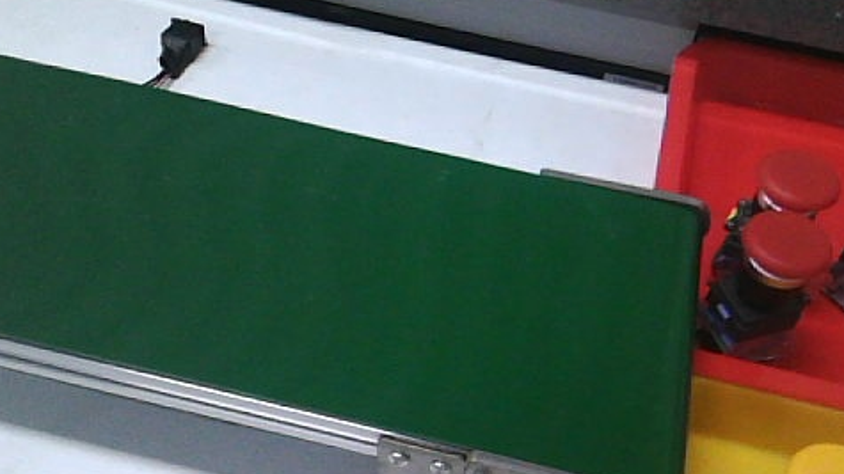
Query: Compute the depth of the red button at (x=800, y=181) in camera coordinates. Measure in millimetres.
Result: 397mm
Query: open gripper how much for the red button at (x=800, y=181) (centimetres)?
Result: 3.6cm
